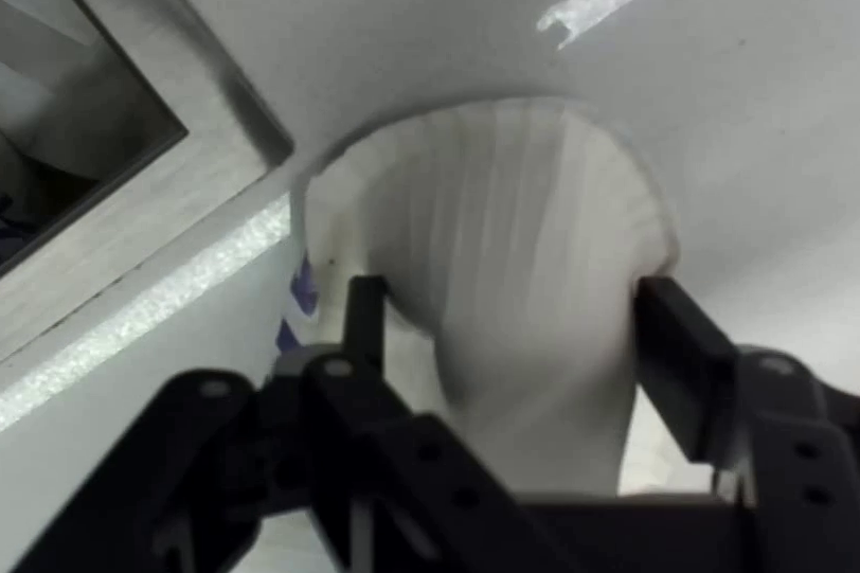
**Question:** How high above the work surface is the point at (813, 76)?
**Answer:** 0.0cm

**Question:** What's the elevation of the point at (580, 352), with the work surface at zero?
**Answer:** 3.0cm

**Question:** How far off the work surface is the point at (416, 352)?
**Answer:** 2.4cm

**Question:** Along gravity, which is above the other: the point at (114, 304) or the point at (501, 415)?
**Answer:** the point at (501, 415)

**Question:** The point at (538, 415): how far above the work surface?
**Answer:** 3.5cm

